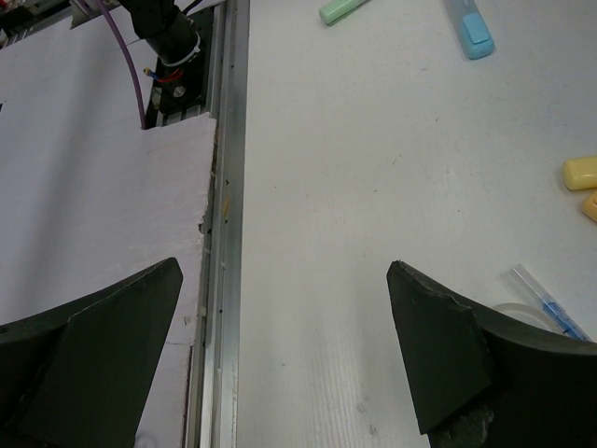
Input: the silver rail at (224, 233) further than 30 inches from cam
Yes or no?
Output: no
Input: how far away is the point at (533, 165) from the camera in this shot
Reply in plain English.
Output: Its depth is about 11.3 inches.
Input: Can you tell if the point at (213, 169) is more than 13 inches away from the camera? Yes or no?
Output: yes
